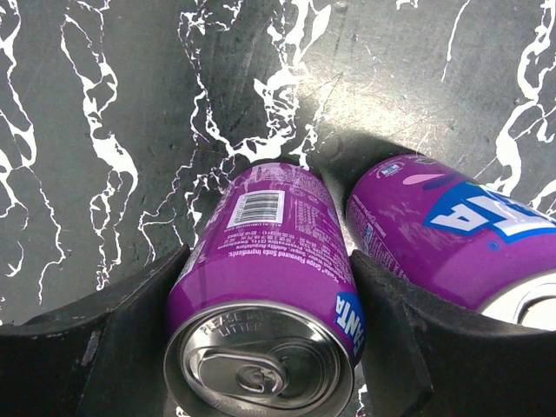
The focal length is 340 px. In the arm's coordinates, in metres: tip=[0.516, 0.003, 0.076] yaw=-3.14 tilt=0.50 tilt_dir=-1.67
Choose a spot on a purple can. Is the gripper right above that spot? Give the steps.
Purple can: at (265, 323)
Spot straight below the gripper: (267, 254)
Offset right in the picture: about -0.002 m
Offset up in the picture: about 0.014 m, ignoring height (the point only appears below the landing spot because of the viewpoint)
Picture right, in the arm's axes = (cos(yaw), sin(yaw)) = (cos(-3.14), sin(-3.14)) = (-1.000, -0.002)
Picture up, in the arm's axes = (-sin(yaw), cos(yaw)) = (0.002, -1.000)
Move = offset right * picture right + offset up * picture up = -0.002 * (-1.000, -0.002) + 0.014 * (0.002, -1.000) = (0.002, -0.014) m
Target = tip + move = (0.516, 0.003) + (0.002, -0.014) = (0.518, -0.011) m
Distance to move = sqrt(0.002^2 + (-0.014)^2) = 0.014 m
Lined up (within 0.02 m)? 0.014 < 0.02, so yes
